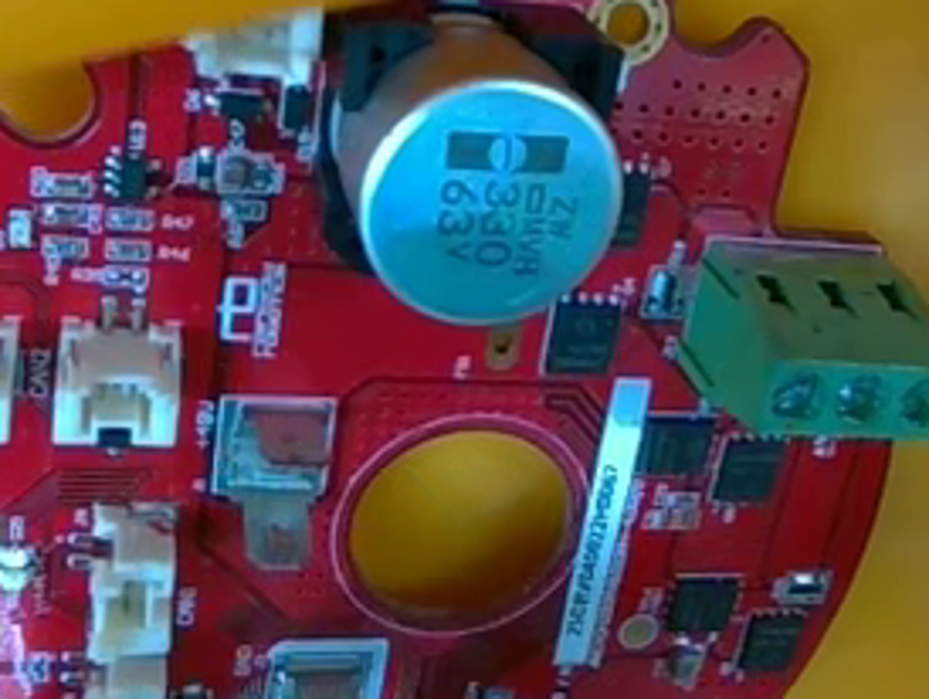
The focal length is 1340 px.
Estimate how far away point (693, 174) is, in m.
0.098
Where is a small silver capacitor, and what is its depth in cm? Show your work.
Pixel: (469, 171)
Endpoints: (377, 85), (576, 284)
Size in the image = √((576 − 377)² + (284 − 85)²) = 281 px
Actual size ≈ 1.7 cm
Depth = focal length × actual size ÷ size in the image = 1340 × 1.7 ÷ 281 = 8.1 cm
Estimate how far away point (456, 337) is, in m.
0.099
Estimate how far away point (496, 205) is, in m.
0.077
